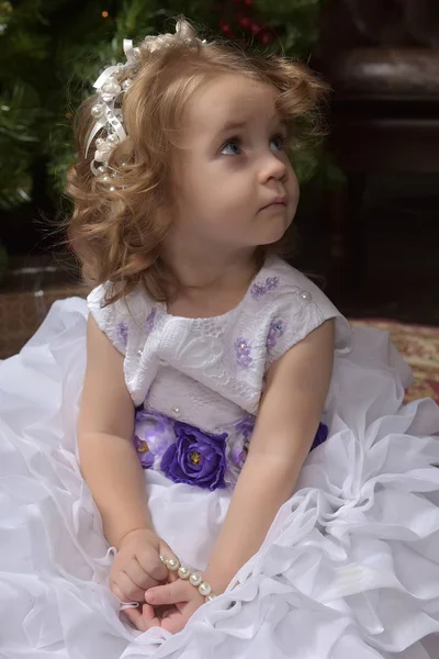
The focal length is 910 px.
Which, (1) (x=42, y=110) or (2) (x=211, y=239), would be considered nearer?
(2) (x=211, y=239)

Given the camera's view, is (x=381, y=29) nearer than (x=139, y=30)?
No

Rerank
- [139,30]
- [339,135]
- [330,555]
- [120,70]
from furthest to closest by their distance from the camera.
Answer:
1. [339,135]
2. [139,30]
3. [120,70]
4. [330,555]

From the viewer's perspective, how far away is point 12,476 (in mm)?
1047

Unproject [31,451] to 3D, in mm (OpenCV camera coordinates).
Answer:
(-224, 146, 1089)

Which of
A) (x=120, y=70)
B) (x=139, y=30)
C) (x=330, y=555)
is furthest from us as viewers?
(x=139, y=30)

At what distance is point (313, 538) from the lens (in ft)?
2.99

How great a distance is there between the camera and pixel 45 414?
119cm

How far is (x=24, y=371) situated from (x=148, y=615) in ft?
1.50

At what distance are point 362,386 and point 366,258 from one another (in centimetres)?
147

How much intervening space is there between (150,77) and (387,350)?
51 cm

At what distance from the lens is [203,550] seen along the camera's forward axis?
40.2 inches

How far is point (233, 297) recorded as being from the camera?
1.06m

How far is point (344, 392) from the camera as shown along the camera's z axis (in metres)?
1.14

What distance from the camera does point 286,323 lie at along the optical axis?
40.8 inches

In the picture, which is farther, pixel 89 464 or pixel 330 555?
pixel 89 464

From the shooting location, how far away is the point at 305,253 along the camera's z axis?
2.64 metres

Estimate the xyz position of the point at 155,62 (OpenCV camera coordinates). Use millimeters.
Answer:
(-71, -297, 1017)

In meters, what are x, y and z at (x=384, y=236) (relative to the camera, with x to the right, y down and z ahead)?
(0.50, -0.28, 2.78)

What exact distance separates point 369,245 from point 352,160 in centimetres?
27

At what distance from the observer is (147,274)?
1.07m

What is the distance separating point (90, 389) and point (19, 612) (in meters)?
0.30

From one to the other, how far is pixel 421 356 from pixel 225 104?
103cm
